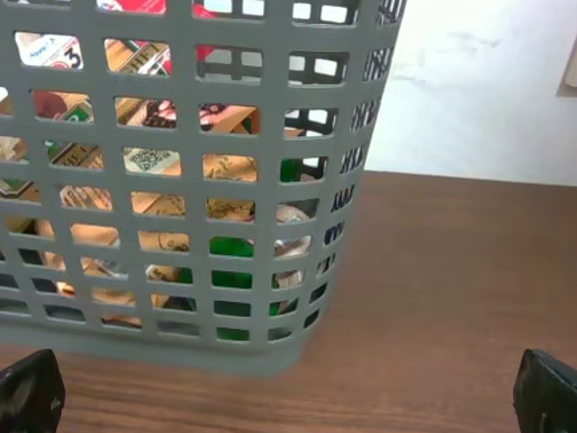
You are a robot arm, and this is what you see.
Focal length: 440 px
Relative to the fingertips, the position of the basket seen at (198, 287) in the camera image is higher.
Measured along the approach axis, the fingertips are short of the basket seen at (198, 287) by 132 mm.
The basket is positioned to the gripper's left.
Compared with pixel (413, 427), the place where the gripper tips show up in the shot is higher.
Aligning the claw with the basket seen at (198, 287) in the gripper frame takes 55 mm left and 68 mm down.
